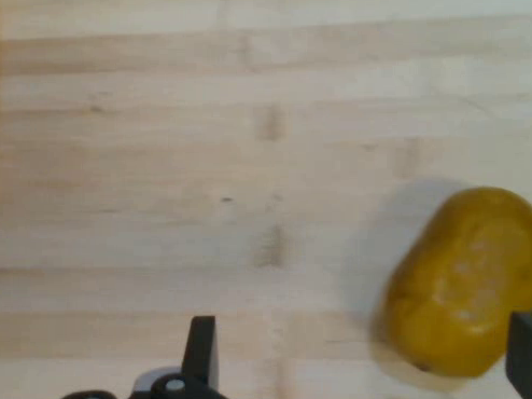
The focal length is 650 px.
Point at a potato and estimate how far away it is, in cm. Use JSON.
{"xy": [481, 263], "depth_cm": 28.2}
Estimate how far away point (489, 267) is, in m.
0.281
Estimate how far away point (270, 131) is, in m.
0.367
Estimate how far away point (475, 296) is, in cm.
27.9
